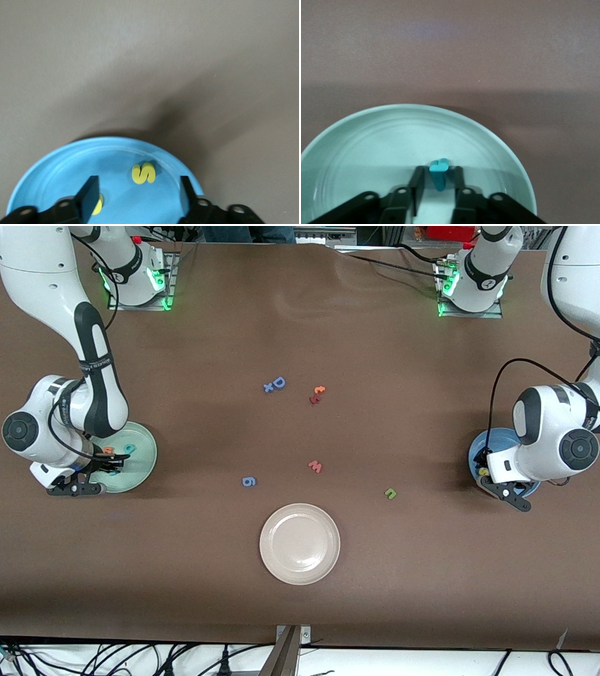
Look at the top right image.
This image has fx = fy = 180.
Checking: how far is the teal letter at <439, 172> from my camera right now, in millimeters? The z-distance from the camera to the teal letter at <439, 172> is 146 millimetres.
Checking: how far is the spot at pixel <375, 21> from my camera right now, in millimeters? The z-distance from the camera to the spot at pixel <375, 21> is 138 millimetres.
Checking: how far is the green plate at <357, 140> from my camera right now, in millimeters? The z-distance from the camera to the green plate at <357, 140> is 146 millimetres.
Checking: how far is the spot at pixel <482, 216> from my camera right now, in millimeters? The z-distance from the camera to the spot at pixel <482, 216> is 105 millimetres.
Checking: how far is the spot at pixel <537, 205> from my camera right now, in millimeters? The z-distance from the camera to the spot at pixel <537, 205> is 169 millimetres.
Checking: how far is the spot at pixel <391, 199> from my camera right now, in millimeters? The z-distance from the camera to the spot at pixel <391, 199> is 110 millimetres.
Is the spot at pixel <323, 154> more distant from the camera than 93 millimetres? True or false? True
How far does the camera sit from the spot at pixel <484, 163>, in millimeters? In camera coordinates, the spot at pixel <484, 163> has a depth of 150 millimetres.
